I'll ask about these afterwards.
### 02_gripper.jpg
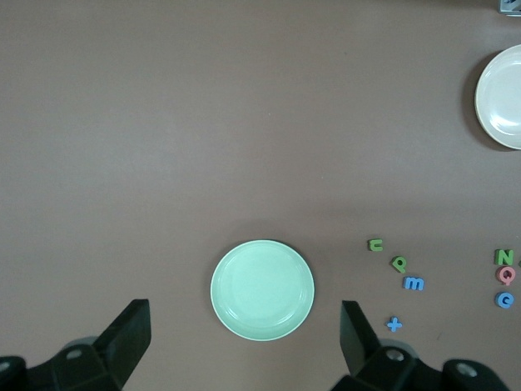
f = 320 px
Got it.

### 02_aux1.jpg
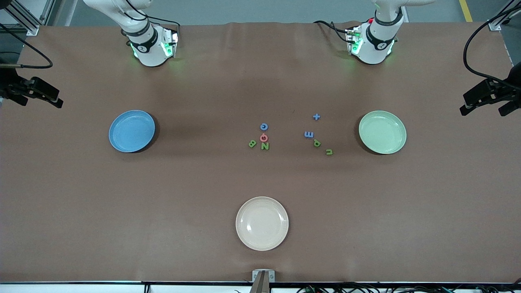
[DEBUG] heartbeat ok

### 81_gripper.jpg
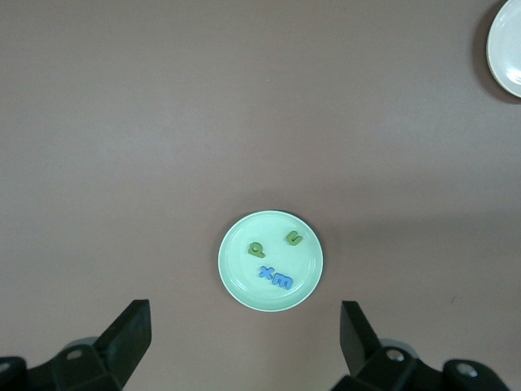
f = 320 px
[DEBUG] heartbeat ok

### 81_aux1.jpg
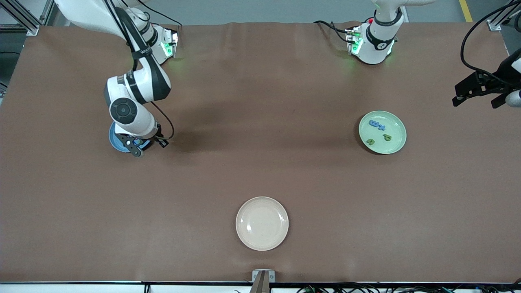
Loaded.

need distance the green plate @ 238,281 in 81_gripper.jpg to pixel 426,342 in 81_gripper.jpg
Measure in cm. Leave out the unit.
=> 40.8
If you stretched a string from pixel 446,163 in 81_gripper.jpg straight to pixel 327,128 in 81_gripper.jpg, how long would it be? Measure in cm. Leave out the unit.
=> 24.2
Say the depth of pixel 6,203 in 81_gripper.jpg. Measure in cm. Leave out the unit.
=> 63.4
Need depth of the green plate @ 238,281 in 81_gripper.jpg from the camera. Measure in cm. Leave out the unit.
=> 64.0
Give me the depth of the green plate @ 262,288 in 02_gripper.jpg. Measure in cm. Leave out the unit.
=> 64.0
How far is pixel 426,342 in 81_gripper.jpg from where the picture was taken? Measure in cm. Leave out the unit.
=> 65.4
